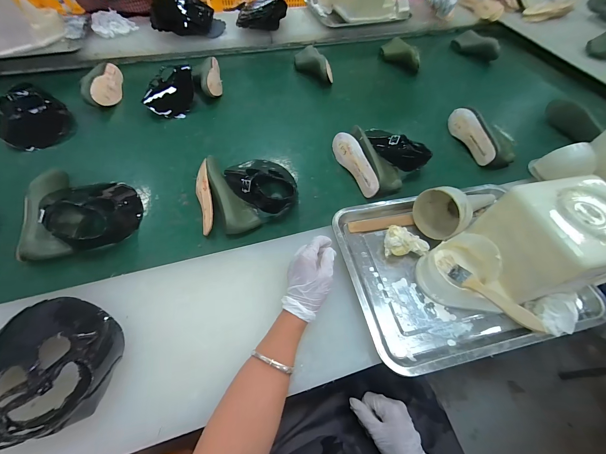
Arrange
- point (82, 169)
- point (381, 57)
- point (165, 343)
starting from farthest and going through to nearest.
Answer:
1. point (381, 57)
2. point (82, 169)
3. point (165, 343)

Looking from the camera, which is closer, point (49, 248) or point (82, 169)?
point (49, 248)

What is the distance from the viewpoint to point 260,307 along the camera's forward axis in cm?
41.8

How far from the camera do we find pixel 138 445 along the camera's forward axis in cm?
32.1

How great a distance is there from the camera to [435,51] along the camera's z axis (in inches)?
45.39

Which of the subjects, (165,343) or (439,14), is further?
(439,14)

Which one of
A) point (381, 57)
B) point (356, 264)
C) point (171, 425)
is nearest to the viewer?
point (171, 425)

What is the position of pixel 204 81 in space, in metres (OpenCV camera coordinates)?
(-0.280, -0.416, 0.750)

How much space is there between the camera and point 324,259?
1.328 feet

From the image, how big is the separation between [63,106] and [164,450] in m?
0.855

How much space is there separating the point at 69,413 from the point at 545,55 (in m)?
1.714

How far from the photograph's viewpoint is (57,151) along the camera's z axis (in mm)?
653

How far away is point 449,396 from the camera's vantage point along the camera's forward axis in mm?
1022

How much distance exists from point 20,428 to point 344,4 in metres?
1.468

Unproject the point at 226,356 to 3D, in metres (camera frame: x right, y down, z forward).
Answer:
(-0.109, 0.185, 0.376)

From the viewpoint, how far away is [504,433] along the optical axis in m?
0.924

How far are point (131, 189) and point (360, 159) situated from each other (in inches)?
20.86

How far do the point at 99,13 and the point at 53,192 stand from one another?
0.753 metres

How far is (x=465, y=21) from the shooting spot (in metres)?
1.186

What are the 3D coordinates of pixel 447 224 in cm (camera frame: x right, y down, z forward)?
(28.4, -0.6, 51.5)

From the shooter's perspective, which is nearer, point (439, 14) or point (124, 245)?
point (124, 245)

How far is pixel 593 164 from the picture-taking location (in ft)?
1.730

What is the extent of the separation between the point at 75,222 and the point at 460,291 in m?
0.697
